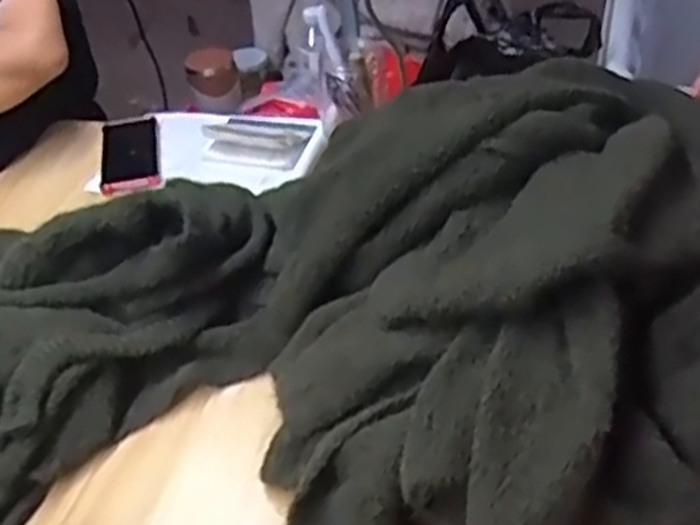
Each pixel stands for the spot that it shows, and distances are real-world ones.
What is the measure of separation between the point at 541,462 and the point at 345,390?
0.17 meters

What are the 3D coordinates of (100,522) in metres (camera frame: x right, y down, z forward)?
(-0.213, 0.223, 0.753)

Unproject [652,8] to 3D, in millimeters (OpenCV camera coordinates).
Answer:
(583, -491, 1674)

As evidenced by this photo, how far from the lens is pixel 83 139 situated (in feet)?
3.97

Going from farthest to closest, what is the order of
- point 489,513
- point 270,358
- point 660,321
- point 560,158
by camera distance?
point 270,358 > point 560,158 > point 660,321 > point 489,513

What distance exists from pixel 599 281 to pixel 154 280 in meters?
0.42

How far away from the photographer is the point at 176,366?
2.788ft

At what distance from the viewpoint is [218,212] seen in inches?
35.40

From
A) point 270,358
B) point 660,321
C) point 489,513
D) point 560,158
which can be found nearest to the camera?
point 489,513

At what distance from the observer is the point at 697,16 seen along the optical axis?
168.3cm

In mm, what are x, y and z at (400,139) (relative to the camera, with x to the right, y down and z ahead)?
(45, -110, 780)

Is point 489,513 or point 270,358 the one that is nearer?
point 489,513

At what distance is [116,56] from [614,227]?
2244 millimetres

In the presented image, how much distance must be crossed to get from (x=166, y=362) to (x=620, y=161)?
459 mm

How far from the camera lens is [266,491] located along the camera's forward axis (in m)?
0.76

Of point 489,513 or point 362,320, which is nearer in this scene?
point 489,513

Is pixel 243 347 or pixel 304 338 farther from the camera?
pixel 243 347

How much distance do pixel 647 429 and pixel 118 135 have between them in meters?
0.83

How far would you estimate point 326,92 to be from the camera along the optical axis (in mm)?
1075

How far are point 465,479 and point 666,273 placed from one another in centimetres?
21.2

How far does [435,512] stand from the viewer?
628 mm

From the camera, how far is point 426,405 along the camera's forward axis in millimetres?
636

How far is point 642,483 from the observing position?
608mm
